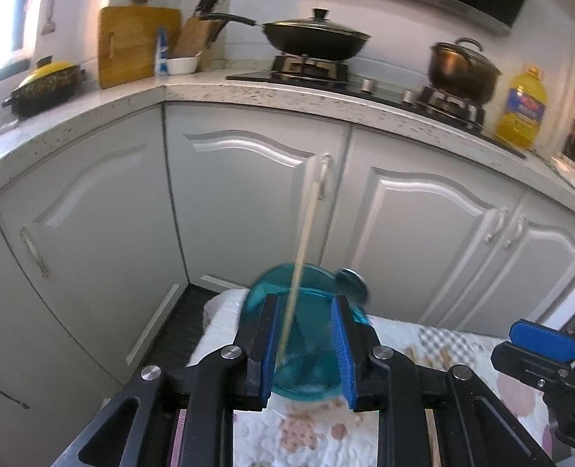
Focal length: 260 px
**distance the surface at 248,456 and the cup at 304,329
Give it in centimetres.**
16.4 cm

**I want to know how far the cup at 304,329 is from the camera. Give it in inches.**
9.7 in

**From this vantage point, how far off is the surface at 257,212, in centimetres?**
67.6 cm

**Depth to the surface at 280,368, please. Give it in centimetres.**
21.1 cm

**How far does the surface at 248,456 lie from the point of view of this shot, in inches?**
8.3 in

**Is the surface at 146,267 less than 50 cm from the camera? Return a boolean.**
false

